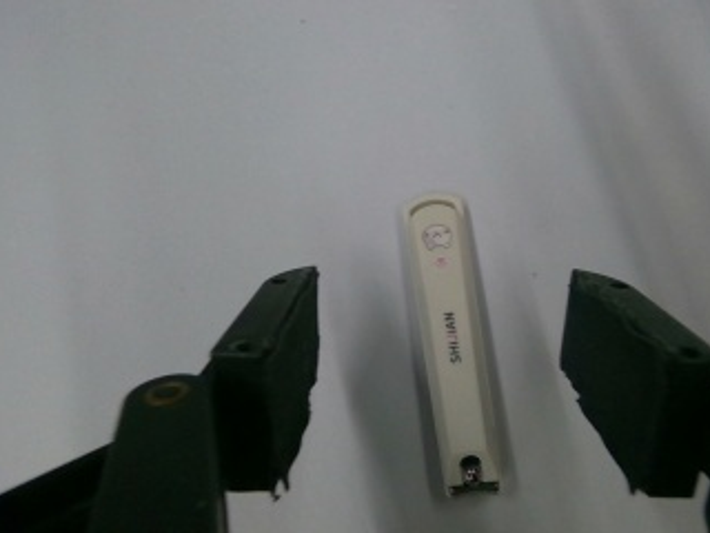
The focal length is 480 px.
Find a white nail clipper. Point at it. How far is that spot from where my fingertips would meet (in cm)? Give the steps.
Where the fingertips would meet: at (432, 294), depth ≈ 11.2 cm
White nail clipper: at (442, 260), depth ≈ 12.3 cm
Ahead = object depth - fingertip depth = 12.3 - 11.2 = 1.1 cm
Right of the fingertips ≈ 0.3 cm
Down from the fingertips ≈ -0.8 cm
Distance = √(ahead² + right² + down²) = √(1.1² + 0.3² + (-0.8)²) = 1.4 cm
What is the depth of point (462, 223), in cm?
12.4
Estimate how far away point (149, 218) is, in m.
0.132
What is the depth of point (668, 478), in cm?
6.9
